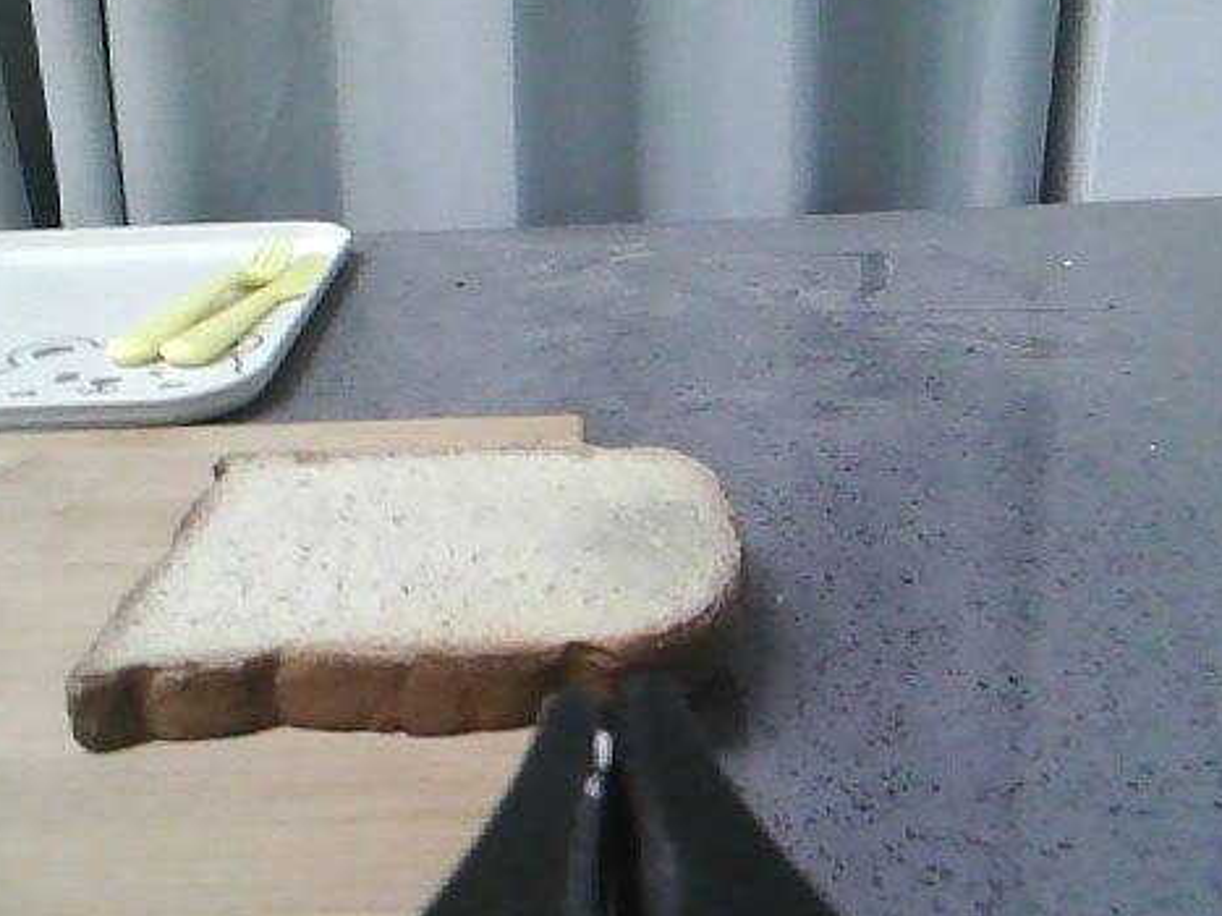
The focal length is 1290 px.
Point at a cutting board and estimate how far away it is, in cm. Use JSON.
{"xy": [6, 904], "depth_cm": 22.6}
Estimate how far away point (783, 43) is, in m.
0.72
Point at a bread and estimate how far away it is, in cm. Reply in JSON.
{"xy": [417, 592], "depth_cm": 28.5}
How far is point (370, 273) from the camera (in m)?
0.66
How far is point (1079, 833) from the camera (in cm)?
25.2
